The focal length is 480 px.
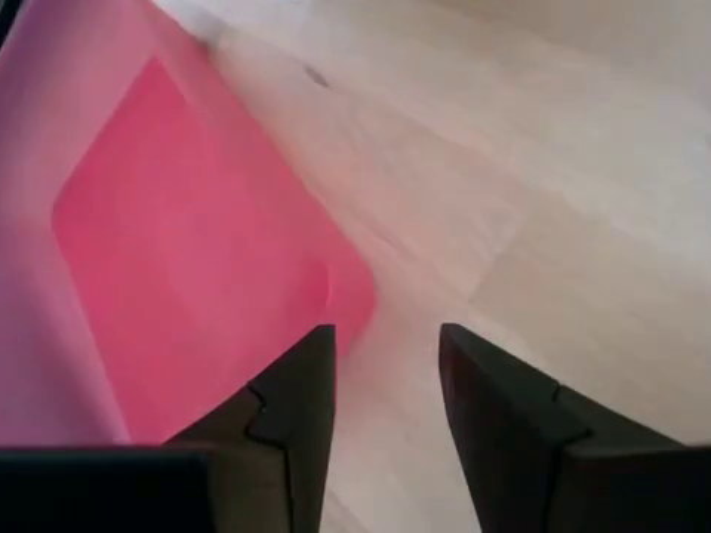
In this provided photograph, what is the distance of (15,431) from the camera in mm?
239

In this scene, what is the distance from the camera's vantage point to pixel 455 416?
95 millimetres

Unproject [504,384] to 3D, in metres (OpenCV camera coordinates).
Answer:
(0.023, 0.018, 0.075)

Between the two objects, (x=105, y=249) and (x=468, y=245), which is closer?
(x=468, y=245)

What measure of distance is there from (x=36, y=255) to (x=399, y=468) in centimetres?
28.2

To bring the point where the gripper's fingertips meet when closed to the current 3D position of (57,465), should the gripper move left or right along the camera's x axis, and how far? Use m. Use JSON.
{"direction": "left", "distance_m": 0.030}

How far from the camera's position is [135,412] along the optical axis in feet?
0.853

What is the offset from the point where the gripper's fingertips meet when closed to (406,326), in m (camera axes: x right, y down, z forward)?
(0.011, 0.006, 0.079)

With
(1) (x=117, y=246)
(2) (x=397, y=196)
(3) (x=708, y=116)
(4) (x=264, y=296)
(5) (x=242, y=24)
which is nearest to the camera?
(3) (x=708, y=116)

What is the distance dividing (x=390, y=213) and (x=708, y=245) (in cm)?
10.7

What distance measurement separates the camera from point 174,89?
281 millimetres

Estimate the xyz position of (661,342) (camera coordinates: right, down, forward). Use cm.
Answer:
(9.2, 2.3, 14.5)

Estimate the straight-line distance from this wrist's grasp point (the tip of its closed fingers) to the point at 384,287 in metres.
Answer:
0.086

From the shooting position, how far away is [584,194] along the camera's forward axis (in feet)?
0.531

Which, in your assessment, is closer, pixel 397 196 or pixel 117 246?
pixel 397 196

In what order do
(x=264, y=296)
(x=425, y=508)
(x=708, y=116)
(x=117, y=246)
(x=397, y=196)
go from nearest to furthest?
(x=708, y=116), (x=425, y=508), (x=397, y=196), (x=264, y=296), (x=117, y=246)

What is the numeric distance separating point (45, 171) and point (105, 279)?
0.092 m

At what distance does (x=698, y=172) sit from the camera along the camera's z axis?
0.480 feet

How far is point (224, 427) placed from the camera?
61mm

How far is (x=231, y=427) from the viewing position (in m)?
0.061

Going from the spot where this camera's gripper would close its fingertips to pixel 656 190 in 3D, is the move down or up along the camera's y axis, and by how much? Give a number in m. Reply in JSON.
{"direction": "up", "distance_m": 0.042}

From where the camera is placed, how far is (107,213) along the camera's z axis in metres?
0.303

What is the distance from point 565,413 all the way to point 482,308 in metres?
0.109

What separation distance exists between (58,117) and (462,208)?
0.865 feet

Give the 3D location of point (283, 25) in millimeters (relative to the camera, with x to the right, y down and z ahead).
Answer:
(-38, -126, 248)

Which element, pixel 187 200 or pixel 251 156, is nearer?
pixel 251 156
